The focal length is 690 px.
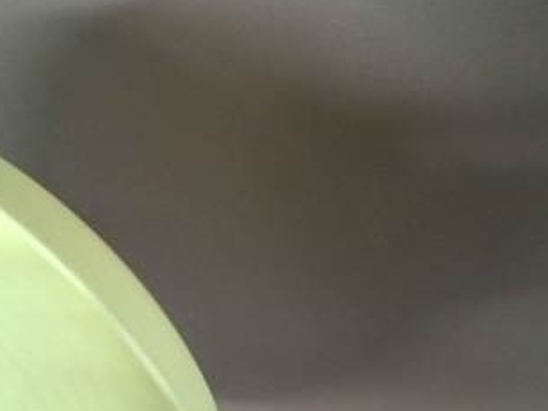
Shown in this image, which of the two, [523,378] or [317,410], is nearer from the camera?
[523,378]

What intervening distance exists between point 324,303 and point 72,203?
118mm

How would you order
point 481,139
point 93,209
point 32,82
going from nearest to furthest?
point 481,139, point 32,82, point 93,209

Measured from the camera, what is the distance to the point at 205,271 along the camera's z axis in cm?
29.9

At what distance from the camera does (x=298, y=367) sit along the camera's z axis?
30.9cm

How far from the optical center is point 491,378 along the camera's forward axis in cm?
28.3

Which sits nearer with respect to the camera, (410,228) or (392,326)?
(410,228)

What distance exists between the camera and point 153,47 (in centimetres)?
25.8

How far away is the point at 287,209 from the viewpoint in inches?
10.75

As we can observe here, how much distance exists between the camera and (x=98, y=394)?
0.539 ft

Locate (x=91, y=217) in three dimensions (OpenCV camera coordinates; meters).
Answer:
(-0.080, 0.006, 0.303)

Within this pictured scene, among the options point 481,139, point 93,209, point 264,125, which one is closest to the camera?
point 481,139

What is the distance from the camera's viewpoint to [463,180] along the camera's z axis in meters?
0.247

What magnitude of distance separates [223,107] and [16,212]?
0.144 m

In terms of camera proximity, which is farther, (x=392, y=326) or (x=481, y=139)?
(x=392, y=326)

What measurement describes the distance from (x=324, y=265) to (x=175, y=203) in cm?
6.7

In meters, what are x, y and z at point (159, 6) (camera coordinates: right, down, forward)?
(-0.040, -0.069, 0.250)

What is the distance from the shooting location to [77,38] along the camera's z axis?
10.46 inches

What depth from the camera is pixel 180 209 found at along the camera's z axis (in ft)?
0.944

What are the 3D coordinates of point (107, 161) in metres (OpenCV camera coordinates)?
(-0.069, -0.018, 0.288)

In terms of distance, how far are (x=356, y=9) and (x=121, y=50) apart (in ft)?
0.293

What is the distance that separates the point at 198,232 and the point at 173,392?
0.528 feet

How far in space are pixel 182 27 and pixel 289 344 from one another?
14.1 cm
